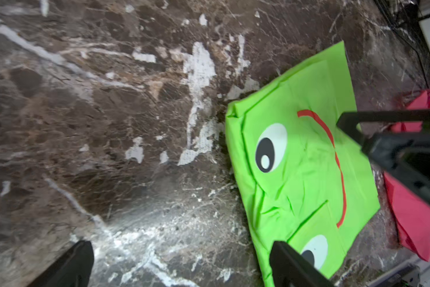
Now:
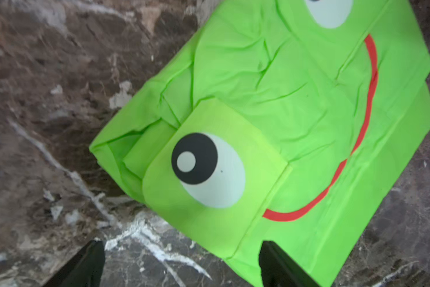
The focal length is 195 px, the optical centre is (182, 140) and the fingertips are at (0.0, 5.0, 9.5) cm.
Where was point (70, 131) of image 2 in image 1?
[94, 180]
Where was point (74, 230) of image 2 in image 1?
[95, 268]
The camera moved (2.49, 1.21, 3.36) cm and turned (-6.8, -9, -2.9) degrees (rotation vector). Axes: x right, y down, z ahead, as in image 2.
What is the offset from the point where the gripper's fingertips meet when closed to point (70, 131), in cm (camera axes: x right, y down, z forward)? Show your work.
In image 1: (94, 180)
Lens distortion: small
Corrected for the turn = (94, 180) rotated by (6.8, 9, 2.9) degrees = (129, 151)
Shift in x = 129 - 70 = 59 px
Pixels from centre = 129 - 182 = -53 px
Depth = (focal length * move right - pixels from centre * move ahead) / shift = (195 * 2.49 - (-53) * 3.36) / 59 = (485.55 - (-178.08)) / 59 = 663.63 / 59 = 11.2 cm
Right of the camera = (x - centre x) * depth / focal length = (70 - 182) * 11.2 / 195 = -6.4 cm
Down from the camera = (y - centre y) * depth / focal length = (131 - 140) * 11.2 / 195 = -0.5 cm
Offset = (right, down, depth) - fingertips = (-6.4, -0.5, 11.2) - (0.0, 5.0, 9.5) = (-6.4, -5.5, 1.7) cm
Is that point where the fingertips would close? no
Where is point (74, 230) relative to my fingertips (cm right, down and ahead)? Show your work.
In image 1: (95, 268)
Lens distortion: small
Corrected for the turn = (95, 268) rotated by (6.8, 9, 2.9) degrees = (129, 228)
Shift in x = 129 - 74 = 55 px
Pixels from centre = 129 - 182 = -53 px
Depth = (focal length * move right - pixels from centre * move ahead) / shift = (195 * 2.49 - (-53) * 3.36) / 55 = (485.55 - (-178.08)) / 55 = 663.63 / 55 = 12.1 cm
Right of the camera: about -6.7 cm
Down from the camera: about 5.3 cm
Offset = (right, down, depth) - fingertips = (-6.7, 5.3, 12.1) - (0.0, 5.0, 9.5) = (-6.7, 0.3, 2.6) cm
Is that point where the fingertips would close? no
